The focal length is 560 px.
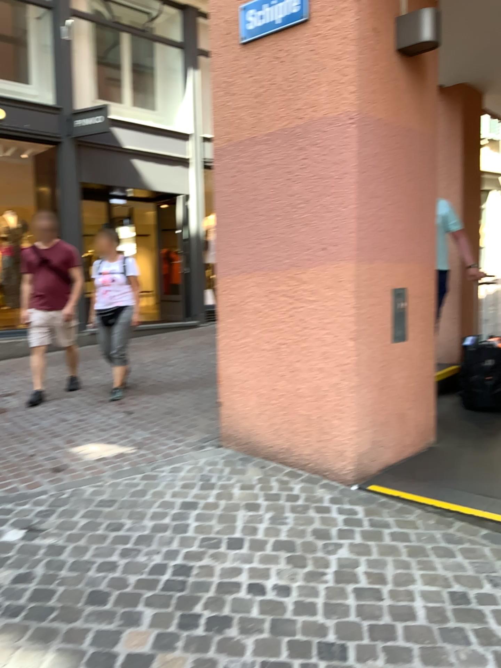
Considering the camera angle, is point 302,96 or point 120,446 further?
point 120,446

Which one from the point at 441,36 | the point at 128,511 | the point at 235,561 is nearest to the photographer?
the point at 235,561

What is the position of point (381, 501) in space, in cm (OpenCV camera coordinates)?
(63, 83, 274)

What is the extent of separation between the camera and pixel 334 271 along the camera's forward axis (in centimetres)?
289

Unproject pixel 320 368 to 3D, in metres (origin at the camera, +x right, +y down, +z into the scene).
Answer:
(0.37, 0.19, 2.98)

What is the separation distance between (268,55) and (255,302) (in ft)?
4.41

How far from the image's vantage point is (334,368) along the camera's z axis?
9.65 ft

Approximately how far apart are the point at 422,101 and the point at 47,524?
305 centimetres

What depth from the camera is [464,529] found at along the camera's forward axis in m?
2.47

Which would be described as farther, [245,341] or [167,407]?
[167,407]

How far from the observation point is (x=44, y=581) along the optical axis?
2.16 m

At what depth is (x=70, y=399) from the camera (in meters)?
4.96

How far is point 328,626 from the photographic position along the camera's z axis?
6.16ft

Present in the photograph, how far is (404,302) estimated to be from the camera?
10.6ft

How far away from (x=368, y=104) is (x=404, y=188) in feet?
1.79

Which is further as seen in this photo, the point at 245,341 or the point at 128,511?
the point at 245,341

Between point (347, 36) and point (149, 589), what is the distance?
2660mm

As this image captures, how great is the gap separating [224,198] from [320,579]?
6.93ft

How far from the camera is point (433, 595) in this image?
2033 mm

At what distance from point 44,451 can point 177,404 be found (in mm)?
1220

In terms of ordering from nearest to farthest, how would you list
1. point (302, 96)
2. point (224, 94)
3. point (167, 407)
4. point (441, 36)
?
point (302, 96) → point (224, 94) → point (441, 36) → point (167, 407)

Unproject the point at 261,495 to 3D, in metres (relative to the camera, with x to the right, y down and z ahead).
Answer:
(0.05, 0.82, 2.82)

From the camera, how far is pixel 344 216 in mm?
2838
